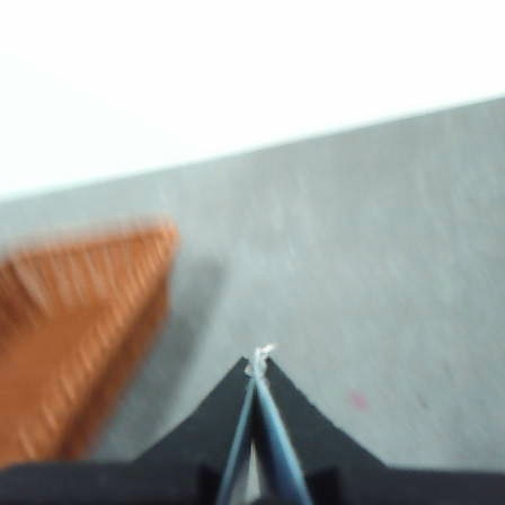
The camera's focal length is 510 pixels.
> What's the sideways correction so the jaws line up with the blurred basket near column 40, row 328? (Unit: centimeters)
Left by 20.3 cm
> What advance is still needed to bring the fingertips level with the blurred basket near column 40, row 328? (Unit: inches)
About 11.9 in
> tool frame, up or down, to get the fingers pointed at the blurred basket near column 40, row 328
Down
